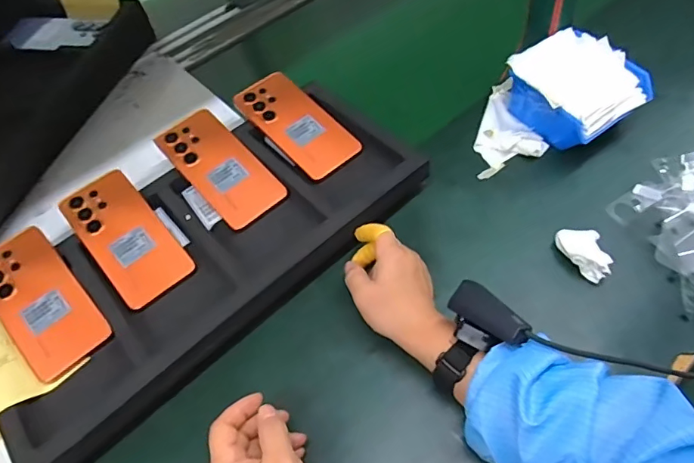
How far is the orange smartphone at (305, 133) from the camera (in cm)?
59.8
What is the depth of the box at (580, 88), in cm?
60.2
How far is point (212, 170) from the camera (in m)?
0.566
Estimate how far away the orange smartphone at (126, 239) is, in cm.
52.6
